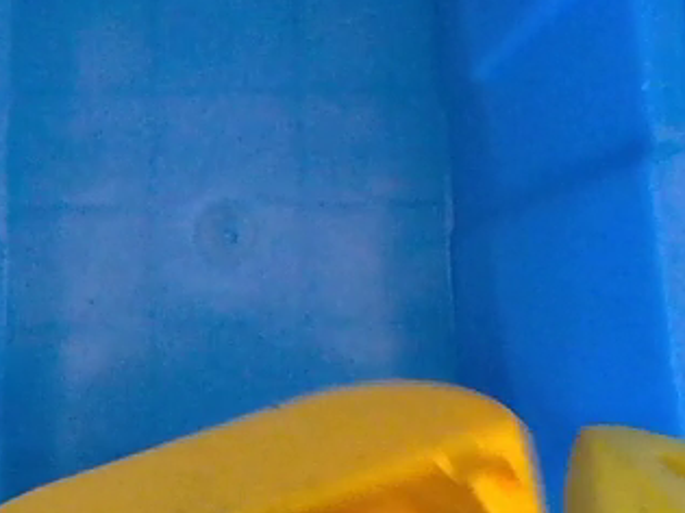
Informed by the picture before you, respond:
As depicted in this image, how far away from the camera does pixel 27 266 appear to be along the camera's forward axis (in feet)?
0.757

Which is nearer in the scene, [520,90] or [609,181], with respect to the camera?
[609,181]

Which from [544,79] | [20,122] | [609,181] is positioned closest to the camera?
[609,181]

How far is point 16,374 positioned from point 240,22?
4.65 inches

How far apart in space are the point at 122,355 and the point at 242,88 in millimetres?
83

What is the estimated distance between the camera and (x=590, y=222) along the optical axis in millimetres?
170

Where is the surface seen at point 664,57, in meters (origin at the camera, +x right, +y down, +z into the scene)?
(0.053, -0.033, 0.146)

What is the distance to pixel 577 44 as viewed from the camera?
0.552ft

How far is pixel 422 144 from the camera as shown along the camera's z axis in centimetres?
25.0

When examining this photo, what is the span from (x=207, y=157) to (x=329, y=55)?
0.155 feet

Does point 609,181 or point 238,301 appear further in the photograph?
point 238,301

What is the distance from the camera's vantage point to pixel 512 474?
3.41 inches

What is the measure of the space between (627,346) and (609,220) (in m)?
0.022

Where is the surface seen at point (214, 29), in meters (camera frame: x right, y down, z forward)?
(-0.038, -0.067, 0.244)

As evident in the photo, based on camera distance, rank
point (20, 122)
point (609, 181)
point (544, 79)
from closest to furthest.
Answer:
point (609, 181) → point (544, 79) → point (20, 122)

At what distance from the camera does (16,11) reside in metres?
0.235

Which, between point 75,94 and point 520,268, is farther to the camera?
point 75,94

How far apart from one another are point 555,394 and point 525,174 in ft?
0.157

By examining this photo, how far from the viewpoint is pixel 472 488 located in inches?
3.43

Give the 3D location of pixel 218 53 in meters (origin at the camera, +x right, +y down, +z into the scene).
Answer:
(-0.036, -0.059, 0.244)

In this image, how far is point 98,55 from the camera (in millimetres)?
238

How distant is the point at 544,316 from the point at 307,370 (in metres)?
0.074

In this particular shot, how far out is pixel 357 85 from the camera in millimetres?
249
